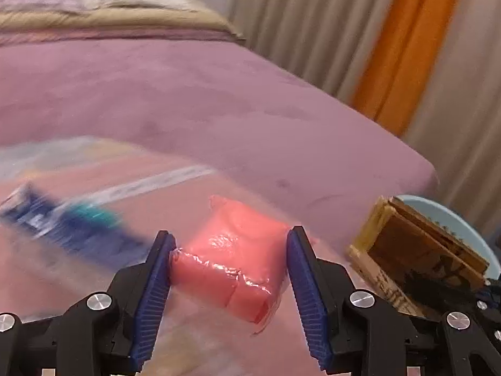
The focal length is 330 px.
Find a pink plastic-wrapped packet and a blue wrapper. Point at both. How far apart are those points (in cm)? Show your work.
Pink plastic-wrapped packet: pixel (233, 263), depth ≈ 10.6 cm
Blue wrapper: pixel (66, 225), depth ≈ 19.1 cm
Difference in the image plane ≈ 10.8 cm
Depth difference = 19.1 − 10.6 = 8.5 cm
Straight-line distance = √(difference in the image plane² + depth difference²) = √(10.8² + 8.5²) = 13.7 cm
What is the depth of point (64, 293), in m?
0.20
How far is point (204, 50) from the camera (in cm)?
159.3
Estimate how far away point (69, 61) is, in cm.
105.0
